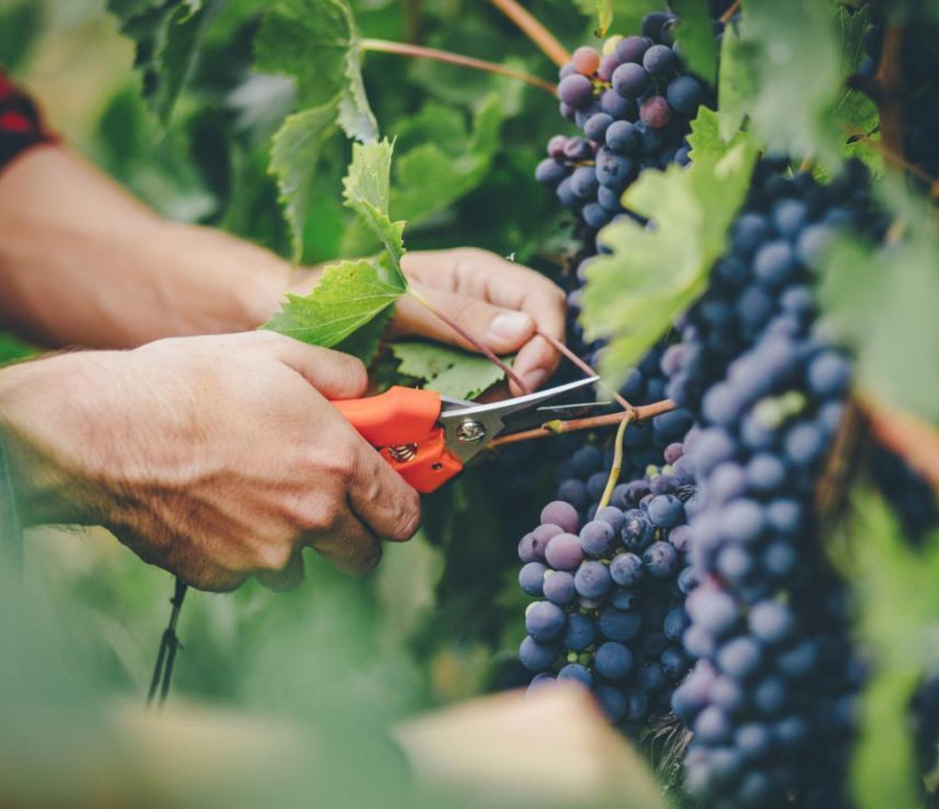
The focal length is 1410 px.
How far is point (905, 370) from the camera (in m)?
0.367
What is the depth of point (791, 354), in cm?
39.1
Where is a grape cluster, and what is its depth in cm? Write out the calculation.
Pixel: (766, 507)
Edge pixels: (762, 804), (771, 160)
Span in the image = √((771 - 762)² + (804 - 160)²) = 644 px
Physical span ≈ 18.3 cm
Distance = focal length × physical span / span in the image = 1410 × 18.3 / 644 = 40.1 cm
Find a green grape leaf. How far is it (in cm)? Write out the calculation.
Pixel: (666, 245)
Edge pixels: (601, 369), (740, 134)
Span in the image = √((740 - 601)² + (369 - 134)²) = 273 px
Physical span ≈ 7.9 cm
Distance = focal length × physical span / span in the image = 1410 × 7.9 / 273 = 40.8 cm
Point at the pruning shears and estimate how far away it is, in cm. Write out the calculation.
Pixel: (451, 426)
Edge pixels: (364, 437), (607, 405)
Span in the image = √((607 - 364)² + (437 - 405)²) = 245 px
Physical span ≈ 9.4 cm
Distance = focal length × physical span / span in the image = 1410 × 9.4 / 245 = 54.1 cm
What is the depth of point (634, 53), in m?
0.502
